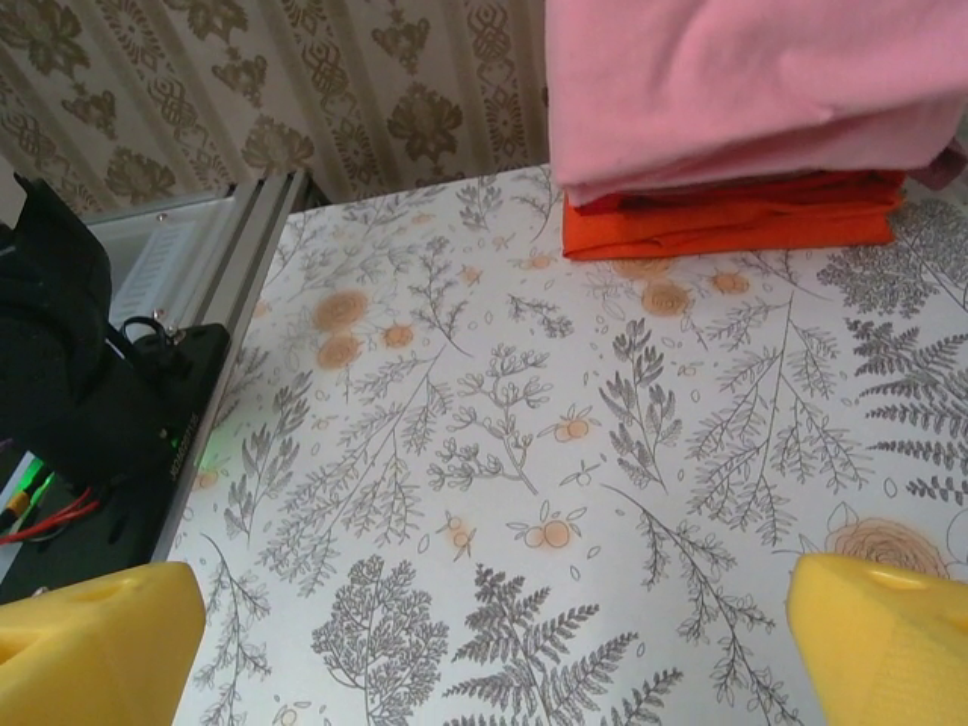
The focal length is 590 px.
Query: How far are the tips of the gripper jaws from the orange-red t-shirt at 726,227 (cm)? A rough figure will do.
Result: 32 cm away.
